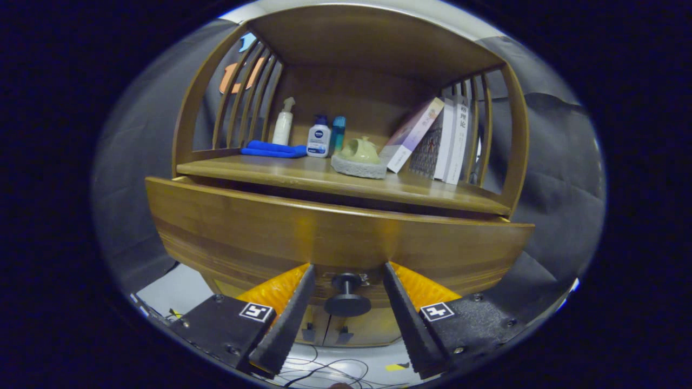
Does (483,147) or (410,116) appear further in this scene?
(410,116)

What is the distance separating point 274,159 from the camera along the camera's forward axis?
12.45 inches

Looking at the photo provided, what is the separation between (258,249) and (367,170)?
16.7cm

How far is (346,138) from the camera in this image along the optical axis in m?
0.489

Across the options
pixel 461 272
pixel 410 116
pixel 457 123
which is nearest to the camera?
pixel 461 272

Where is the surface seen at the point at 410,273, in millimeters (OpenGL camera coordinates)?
(48, -70, -121)

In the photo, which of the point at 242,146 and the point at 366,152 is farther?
the point at 242,146

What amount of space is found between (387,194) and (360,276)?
0.097 metres

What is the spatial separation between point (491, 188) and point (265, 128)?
1.066 metres

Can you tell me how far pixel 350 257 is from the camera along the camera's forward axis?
14.0cm

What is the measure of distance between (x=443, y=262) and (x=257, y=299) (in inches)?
6.61

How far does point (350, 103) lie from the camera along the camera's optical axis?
1.478 feet

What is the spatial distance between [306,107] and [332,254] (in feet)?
1.632

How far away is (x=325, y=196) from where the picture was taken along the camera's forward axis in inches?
6.96

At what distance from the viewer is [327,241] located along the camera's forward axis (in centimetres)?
13.4

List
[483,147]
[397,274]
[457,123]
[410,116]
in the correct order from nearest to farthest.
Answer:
[397,274] → [483,147] → [457,123] → [410,116]

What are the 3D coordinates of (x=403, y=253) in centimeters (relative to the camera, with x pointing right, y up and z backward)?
(4.5, -5.6, -14.0)

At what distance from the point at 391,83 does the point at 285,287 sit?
2.002 feet

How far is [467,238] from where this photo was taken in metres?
0.140

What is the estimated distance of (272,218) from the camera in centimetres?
12.6

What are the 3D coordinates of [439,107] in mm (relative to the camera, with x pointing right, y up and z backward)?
(205, 236, -310)

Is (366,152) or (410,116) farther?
(410,116)

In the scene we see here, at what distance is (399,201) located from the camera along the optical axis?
0.587 feet
